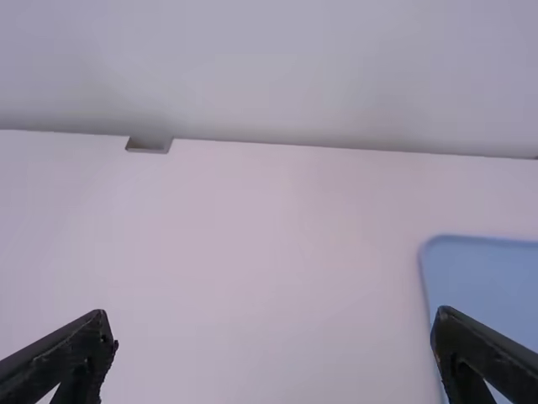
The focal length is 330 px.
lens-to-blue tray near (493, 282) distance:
35.5 centimeters
